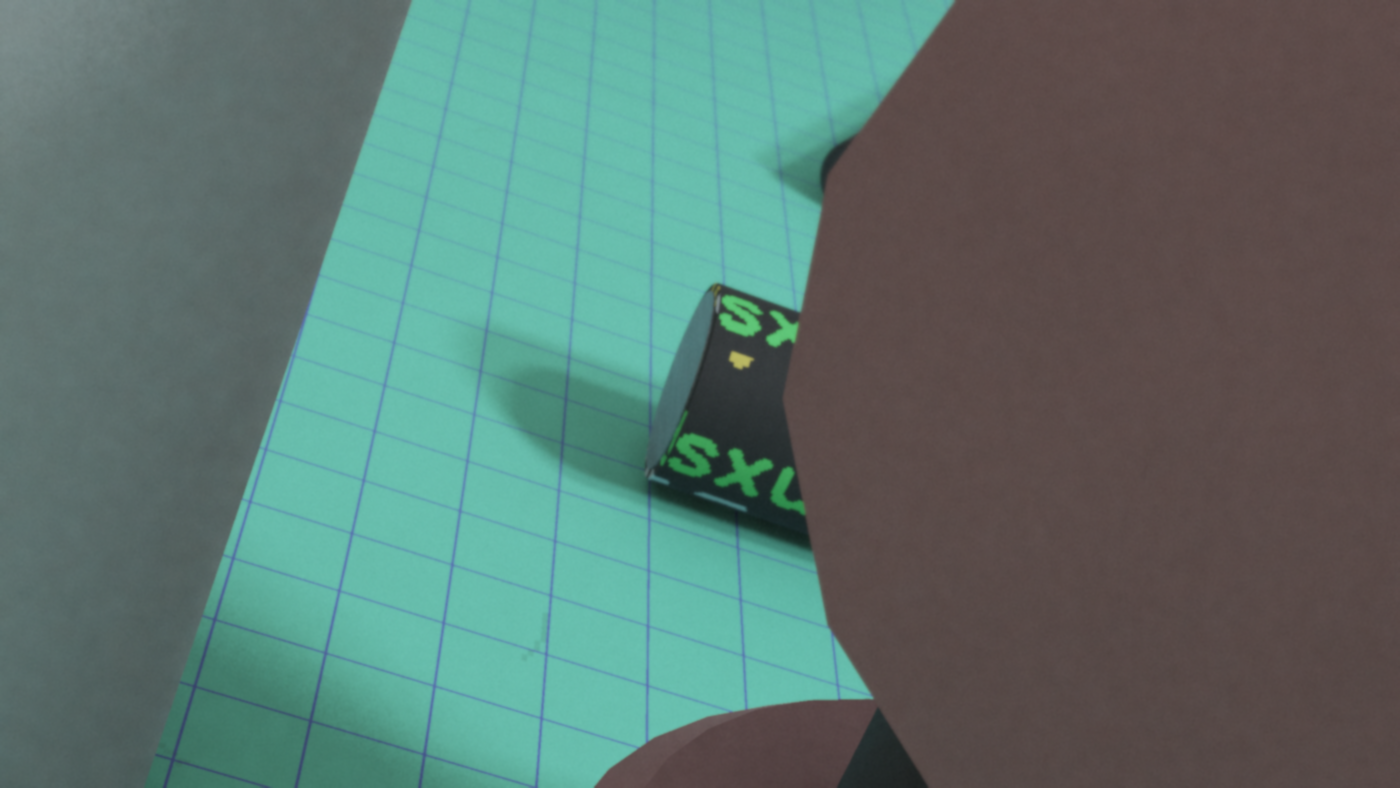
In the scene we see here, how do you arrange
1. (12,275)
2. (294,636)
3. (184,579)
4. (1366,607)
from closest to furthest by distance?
(1366,607)
(12,275)
(184,579)
(294,636)

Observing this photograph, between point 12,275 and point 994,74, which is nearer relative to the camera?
point 994,74

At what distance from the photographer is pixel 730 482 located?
0.29 meters

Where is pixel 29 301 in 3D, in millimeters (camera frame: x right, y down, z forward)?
(-45, -6, 159)

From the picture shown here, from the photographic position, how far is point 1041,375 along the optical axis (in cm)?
13.1

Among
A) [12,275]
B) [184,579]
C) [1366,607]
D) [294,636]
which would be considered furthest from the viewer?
[294,636]

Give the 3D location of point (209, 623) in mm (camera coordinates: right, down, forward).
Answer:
(-49, 23, 239)

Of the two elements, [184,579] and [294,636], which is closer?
[184,579]

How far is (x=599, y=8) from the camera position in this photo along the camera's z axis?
0.44 metres

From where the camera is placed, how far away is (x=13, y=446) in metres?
0.17

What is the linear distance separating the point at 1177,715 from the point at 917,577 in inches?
0.68

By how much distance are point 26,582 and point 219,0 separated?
0.05 metres

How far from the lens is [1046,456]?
13.2 centimetres

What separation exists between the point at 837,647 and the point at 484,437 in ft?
0.17

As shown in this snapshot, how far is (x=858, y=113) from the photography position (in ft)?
1.47

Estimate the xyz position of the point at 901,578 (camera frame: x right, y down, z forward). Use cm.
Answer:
(1.2, 1.1, 13.9)

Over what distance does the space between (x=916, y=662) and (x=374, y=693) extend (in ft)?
0.36

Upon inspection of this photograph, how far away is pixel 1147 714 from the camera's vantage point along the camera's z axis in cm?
13.2

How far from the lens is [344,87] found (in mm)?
170

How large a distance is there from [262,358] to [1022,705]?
0.238 ft

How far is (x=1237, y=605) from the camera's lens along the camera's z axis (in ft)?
0.42

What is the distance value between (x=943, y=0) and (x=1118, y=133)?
41.9 centimetres

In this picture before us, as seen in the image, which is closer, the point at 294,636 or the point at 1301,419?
the point at 1301,419
